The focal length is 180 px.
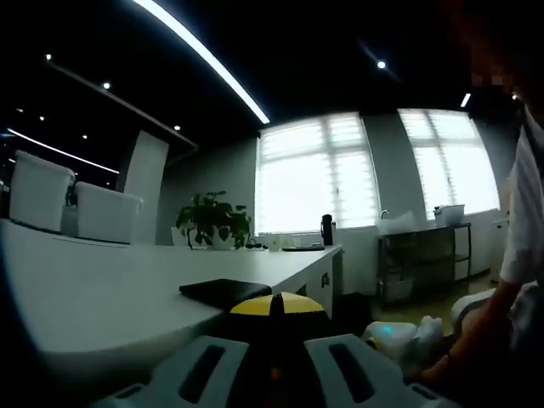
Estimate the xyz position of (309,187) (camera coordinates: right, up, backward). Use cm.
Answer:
(42.6, 25.6, -237.6)

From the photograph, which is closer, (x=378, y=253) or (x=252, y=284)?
(x=252, y=284)

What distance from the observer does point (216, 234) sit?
878mm

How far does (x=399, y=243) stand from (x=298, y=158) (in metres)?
1.77

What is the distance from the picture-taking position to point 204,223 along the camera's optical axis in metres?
0.86

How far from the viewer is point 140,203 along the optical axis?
0.72 metres

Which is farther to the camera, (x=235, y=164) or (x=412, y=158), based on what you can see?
(x=235, y=164)

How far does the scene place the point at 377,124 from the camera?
2170 millimetres

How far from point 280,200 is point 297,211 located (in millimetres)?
301

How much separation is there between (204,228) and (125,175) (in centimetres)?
240.7

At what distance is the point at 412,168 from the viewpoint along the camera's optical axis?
1857mm

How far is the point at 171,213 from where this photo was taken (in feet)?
10.72

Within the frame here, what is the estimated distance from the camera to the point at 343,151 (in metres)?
2.31

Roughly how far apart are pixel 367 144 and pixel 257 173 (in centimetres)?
170.5

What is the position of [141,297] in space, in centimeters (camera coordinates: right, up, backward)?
(-8.3, -5.5, -7.4)

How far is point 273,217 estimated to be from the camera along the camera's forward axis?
2487 millimetres

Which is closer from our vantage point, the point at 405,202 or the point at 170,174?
the point at 405,202

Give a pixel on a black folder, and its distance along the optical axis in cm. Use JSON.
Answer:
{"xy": [225, 291], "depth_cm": 10.1}
